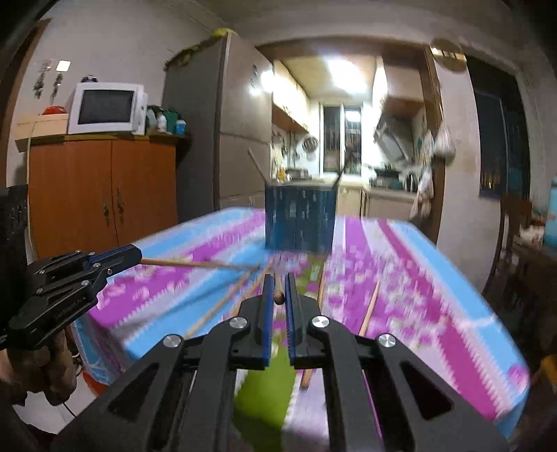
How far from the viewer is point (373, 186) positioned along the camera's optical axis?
2179 mm

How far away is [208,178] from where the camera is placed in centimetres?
107.7

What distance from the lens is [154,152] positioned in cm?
89.0

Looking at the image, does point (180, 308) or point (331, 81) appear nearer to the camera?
point (180, 308)

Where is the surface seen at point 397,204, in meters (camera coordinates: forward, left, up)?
(1.585, -0.984, 0.213)

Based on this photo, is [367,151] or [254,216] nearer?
[254,216]

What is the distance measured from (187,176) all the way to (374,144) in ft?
10.347

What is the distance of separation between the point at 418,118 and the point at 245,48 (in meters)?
1.713

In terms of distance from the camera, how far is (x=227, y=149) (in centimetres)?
106.5

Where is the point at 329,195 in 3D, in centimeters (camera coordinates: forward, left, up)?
(39.8, -9.6, 6.5)

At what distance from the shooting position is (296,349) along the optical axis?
0.224ft

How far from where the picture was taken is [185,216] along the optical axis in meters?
1.207

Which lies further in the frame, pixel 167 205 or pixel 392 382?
pixel 167 205

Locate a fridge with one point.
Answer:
(223, 139)

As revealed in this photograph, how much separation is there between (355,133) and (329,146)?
0.542m

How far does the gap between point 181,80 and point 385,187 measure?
2.135m

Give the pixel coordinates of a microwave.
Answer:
[105, 108]

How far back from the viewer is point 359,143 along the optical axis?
132.25 inches

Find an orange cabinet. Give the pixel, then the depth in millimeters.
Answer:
(101, 191), 652 millimeters

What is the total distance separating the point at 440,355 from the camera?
0.148 metres
